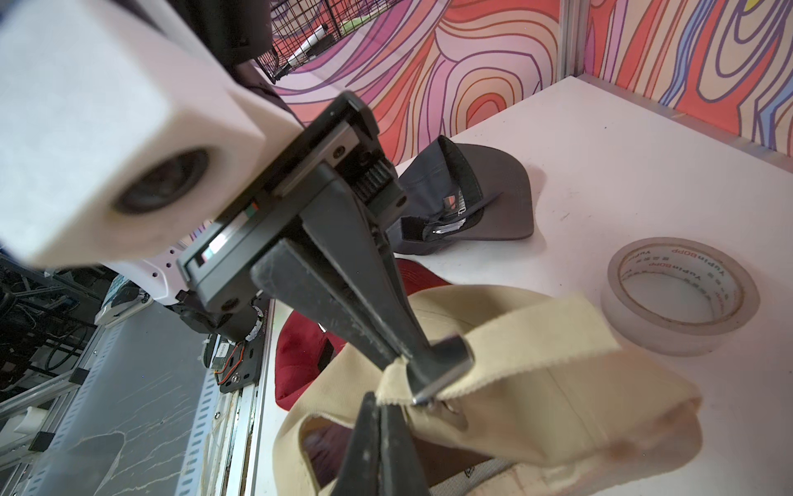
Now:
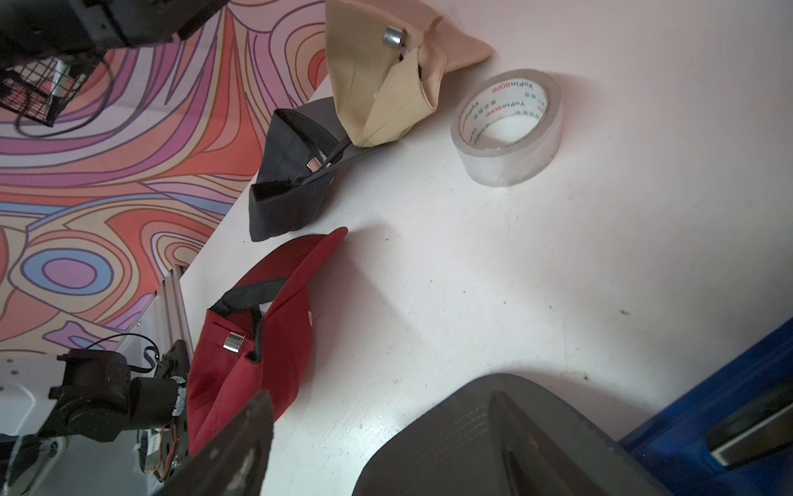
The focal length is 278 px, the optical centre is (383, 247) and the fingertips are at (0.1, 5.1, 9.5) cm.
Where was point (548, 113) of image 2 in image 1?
[733, 316]
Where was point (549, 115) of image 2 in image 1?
[733, 320]
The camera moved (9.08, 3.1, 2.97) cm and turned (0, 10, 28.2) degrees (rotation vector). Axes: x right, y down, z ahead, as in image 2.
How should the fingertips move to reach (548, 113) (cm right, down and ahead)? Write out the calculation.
Same point in image 1: (733, 316)
Lens distortion: small
Corrected for the turn = (733, 316) rotated by (0, -10, -28.2) degrees = (623, 171)
Disparity in x = 623 - 548 = 75 px
Pixels from centre = 623 - 383 = 240 px
Depth = (focal length × move right - pixels from centre × move ahead) / disparity = (278 × 9.08 - 240 × 2.97) / 75 = (2524.24 - 712.8) / 75 = 1811.44 / 75 = 24.2 cm
Right of the camera ≈ 14.5 cm
Down from the camera ≈ -10.9 cm
From the fingertips = (right, down, depth) - fingertips = (14.5, -10.9, 24.2) - (0.1, 5.1, 9.5) = (14.4, -16.0, 14.7) cm
Would closing now pinch that exact spot? no
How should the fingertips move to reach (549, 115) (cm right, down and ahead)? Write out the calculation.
Same point in image 1: (733, 320)
Lens distortion: small
Corrected for the turn = (733, 320) rotated by (0, -10, -28.2) degrees = (625, 174)
Disparity in x = 625 - 549 = 76 px
Pixels from centre = 625 - 383 = 242 px
Depth = (focal length × move right - pixels from centre × move ahead) / disparity = (278 × 9.08 - 242 × 2.97) / 76 = (2524.24 - 718.74) / 76 = 1805.5 / 76 = 23.8 cm
Right of the camera ≈ 14.3 cm
Down from the camera ≈ -10.6 cm
From the fingertips = (right, down, depth) - fingertips = (14.3, -10.6, 23.8) - (0.1, 5.1, 9.5) = (14.2, -15.7, 14.3) cm
Would closing now pinch that exact spot? no
